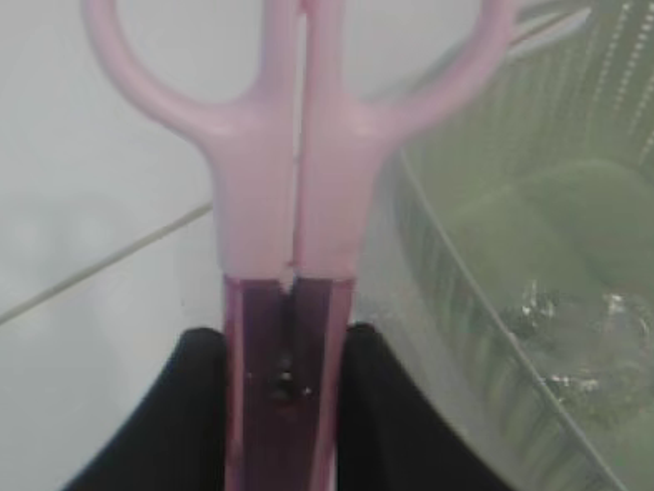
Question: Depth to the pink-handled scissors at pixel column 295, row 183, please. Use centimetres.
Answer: 10.5 cm

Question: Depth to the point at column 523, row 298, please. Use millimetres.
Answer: 364 mm

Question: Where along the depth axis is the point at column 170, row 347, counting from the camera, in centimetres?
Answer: 35.2 cm

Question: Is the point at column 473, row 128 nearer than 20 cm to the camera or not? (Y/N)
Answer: N

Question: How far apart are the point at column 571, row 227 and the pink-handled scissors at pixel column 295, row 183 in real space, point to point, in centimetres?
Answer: 30.2 cm

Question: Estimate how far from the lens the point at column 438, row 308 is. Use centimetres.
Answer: 32.0 cm

